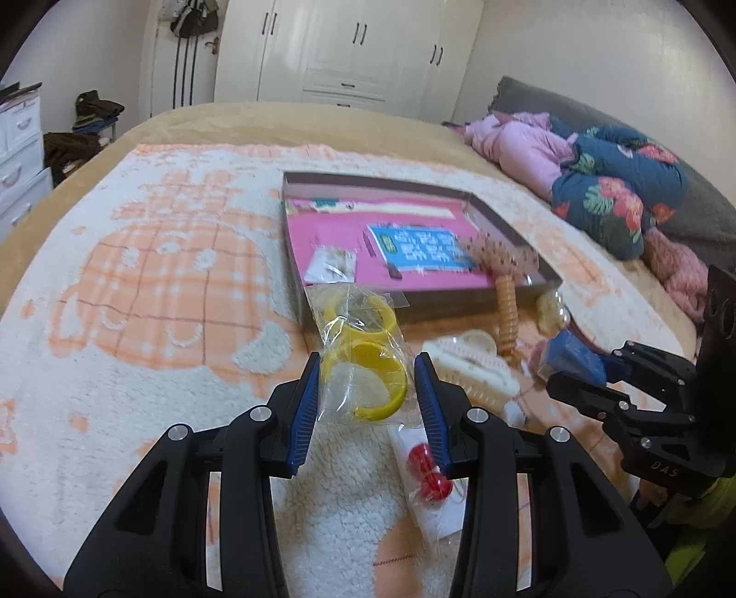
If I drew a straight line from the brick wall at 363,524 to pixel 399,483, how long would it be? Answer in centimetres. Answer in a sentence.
No brick wall in view, so I can't say.
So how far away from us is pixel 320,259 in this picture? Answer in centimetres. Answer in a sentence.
Pixel 320,259 sits about 24.8 cm away.
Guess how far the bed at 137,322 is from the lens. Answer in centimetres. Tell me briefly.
16.2 cm or so.
